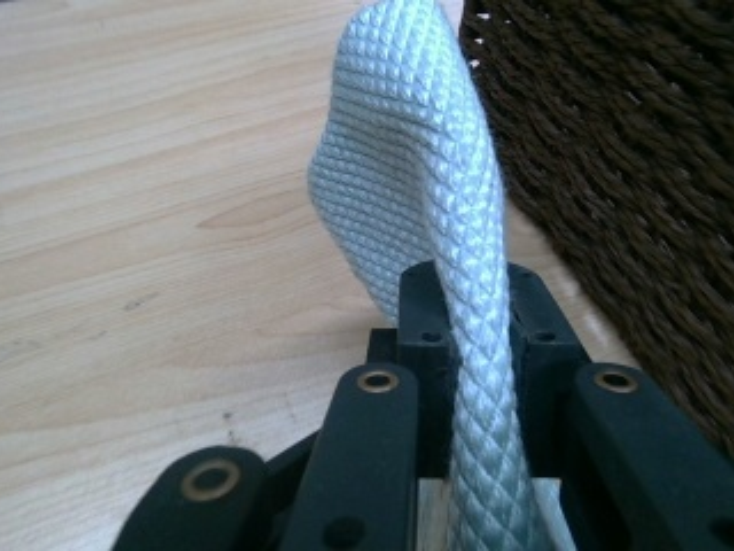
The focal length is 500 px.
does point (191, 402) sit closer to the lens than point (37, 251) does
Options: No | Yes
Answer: Yes
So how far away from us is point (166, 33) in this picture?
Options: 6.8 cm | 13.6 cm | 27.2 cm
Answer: 27.2 cm
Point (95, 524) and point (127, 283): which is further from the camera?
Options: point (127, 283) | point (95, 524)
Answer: point (127, 283)
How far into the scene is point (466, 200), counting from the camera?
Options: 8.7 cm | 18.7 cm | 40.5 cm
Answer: 8.7 cm
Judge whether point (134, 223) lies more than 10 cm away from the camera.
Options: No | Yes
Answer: Yes
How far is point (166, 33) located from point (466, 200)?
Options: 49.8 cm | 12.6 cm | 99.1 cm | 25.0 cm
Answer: 25.0 cm
